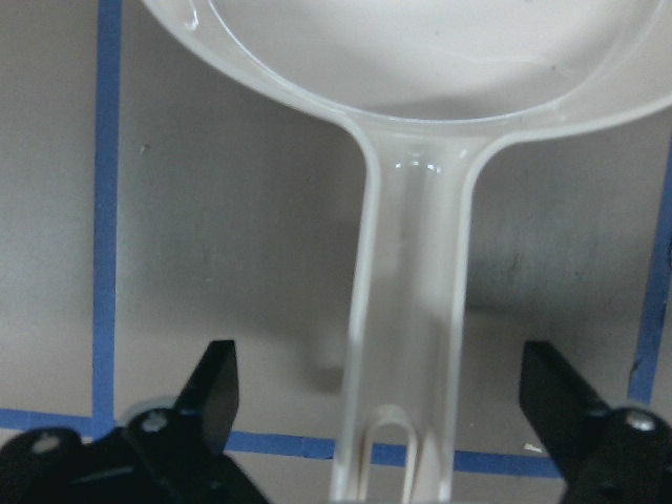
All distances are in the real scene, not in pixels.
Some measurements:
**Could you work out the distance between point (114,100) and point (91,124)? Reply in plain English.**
The distance is about 1.4 cm.

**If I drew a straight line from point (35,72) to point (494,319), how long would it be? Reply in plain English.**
Somewhere around 22.3 cm.

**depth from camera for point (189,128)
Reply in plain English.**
Around 20.7 cm.

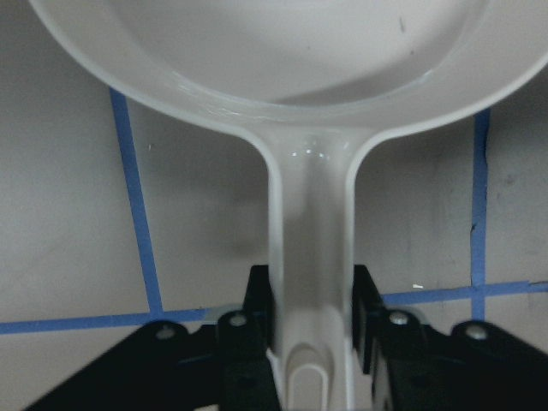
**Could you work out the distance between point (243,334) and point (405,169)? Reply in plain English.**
The distance is about 20.2 cm.

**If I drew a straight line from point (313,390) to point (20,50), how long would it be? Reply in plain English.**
Somewhere around 27.3 cm.

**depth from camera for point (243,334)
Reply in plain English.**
Around 10.2 cm.

